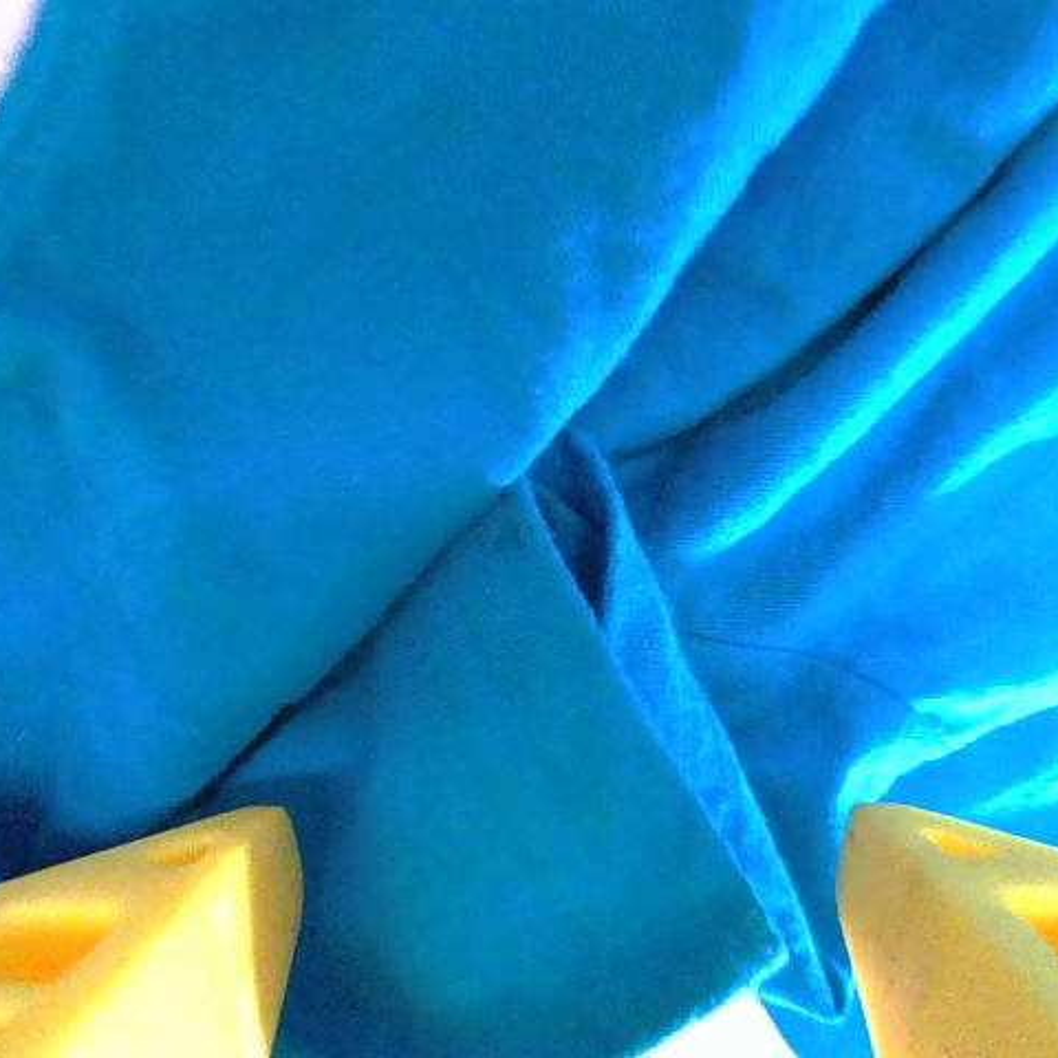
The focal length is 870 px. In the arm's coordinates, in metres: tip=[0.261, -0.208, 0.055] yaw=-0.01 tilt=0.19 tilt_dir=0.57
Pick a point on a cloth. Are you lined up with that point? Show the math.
Cloth: pixel (541, 446)
Where the gripper would land: (568, 850)
Error right in the picture ~ 0.000 m
Error up in the picture ~ 0.043 m
Picture right, in the arm's axes = (cos(yaw), sin(yaw)) = (cos(-0.01), sin(-0.01)) = (1.000, -0.010)
Picture up, in the arm's axes = (-sin(yaw), cos(yaw)) = (0.010, 1.000)
Move = error right * picture right + error up * picture up = 0.000 * (1.000, -0.010) + 0.043 * (0.010, 1.000) = (0.000, 0.043) m
Goal = tip + move = (0.261, -0.208) + (0.000, 0.043) = (0.261, -0.165) m
Distance to move = sqrt(0.000**2 + 0.043**2) = 0.043 m
Lined up (within 0.02 m)? 0.043 >= 0.02, so no
